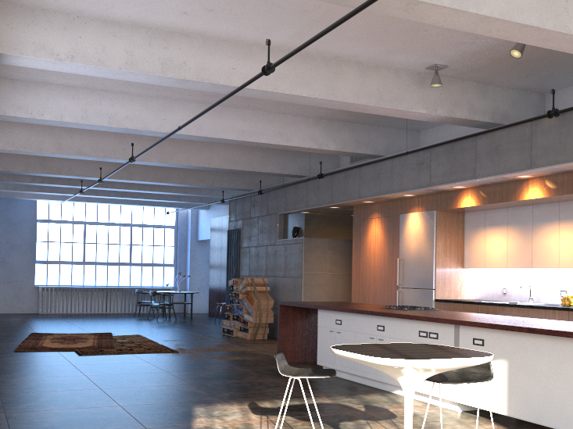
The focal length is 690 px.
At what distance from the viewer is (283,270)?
48.5 ft

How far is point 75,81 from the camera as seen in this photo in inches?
378

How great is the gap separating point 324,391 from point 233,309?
7.35m

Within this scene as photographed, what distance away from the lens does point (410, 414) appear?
13.2ft

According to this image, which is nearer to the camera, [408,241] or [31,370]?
[31,370]

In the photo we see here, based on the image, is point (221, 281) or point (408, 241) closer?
point (408, 241)

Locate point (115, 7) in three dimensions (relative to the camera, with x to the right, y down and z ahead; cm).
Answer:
(-168, -203, 693)

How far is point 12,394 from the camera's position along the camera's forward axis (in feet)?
24.6

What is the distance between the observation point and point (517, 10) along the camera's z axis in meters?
5.76

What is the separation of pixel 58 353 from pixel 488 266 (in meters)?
7.06

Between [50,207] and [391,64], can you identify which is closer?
[391,64]

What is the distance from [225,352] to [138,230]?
40.4 feet

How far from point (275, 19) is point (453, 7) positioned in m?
2.22

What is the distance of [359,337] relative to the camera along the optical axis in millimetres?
8779

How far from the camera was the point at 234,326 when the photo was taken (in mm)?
15155

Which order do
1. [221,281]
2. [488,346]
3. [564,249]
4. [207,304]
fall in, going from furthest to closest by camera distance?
[207,304] → [221,281] → [564,249] → [488,346]

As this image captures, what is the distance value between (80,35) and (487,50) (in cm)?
444

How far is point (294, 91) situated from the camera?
320 inches

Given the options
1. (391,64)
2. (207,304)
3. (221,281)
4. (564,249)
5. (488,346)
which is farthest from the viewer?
(207,304)

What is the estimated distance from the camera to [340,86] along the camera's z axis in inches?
331

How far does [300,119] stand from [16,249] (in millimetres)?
13681

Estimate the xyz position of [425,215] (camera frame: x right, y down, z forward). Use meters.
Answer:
(2.22, 0.02, 11.09)

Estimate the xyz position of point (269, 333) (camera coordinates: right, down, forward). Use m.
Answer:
(-0.38, 2.65, 15.28)
